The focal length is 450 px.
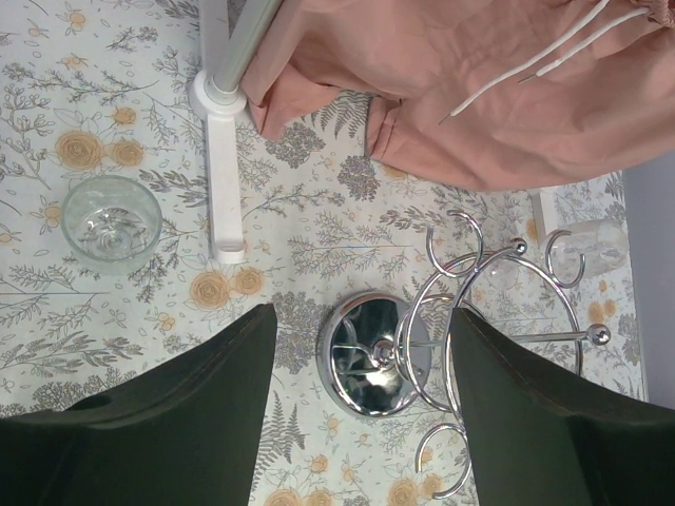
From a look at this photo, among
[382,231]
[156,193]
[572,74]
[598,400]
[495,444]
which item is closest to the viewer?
[598,400]

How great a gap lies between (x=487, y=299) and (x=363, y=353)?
0.724ft

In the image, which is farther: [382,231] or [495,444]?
[382,231]

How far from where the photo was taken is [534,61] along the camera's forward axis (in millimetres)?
377

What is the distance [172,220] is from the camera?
47.7cm

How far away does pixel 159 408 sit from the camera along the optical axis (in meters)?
0.072

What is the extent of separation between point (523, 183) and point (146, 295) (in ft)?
1.567

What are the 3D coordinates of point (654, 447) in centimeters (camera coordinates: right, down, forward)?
(3.3, 2.0, 4.4)

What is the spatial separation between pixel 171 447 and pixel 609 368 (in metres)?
0.813

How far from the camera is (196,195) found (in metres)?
0.492

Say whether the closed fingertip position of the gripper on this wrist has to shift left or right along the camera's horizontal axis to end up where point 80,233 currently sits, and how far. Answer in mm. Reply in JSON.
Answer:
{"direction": "left", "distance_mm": 226}

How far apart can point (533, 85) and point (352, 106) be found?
0.767 ft

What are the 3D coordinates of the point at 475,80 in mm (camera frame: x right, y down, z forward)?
(143, -179, 461)

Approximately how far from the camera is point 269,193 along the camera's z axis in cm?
52.7

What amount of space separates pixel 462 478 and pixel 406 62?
1.586 feet

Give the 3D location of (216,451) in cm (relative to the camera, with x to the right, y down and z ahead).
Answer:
(-2.4, 4.0, 9.2)

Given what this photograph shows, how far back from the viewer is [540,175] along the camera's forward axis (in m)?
0.564

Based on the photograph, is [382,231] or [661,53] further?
[382,231]

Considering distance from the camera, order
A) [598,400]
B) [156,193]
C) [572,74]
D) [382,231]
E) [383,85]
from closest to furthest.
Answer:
[598,400]
[572,74]
[156,193]
[383,85]
[382,231]

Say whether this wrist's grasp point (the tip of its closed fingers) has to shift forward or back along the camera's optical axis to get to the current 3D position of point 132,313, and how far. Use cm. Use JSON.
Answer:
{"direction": "forward", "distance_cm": 29.9}

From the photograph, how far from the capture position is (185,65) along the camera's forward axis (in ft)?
1.684

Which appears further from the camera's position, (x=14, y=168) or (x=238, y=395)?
(x=14, y=168)

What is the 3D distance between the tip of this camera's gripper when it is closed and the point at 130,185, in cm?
30.4

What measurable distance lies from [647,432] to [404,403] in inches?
20.31

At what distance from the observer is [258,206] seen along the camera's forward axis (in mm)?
518

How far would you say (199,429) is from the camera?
0.084 meters

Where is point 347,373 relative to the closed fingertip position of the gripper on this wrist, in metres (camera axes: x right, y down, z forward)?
(0.003, 0.115, 0.360)
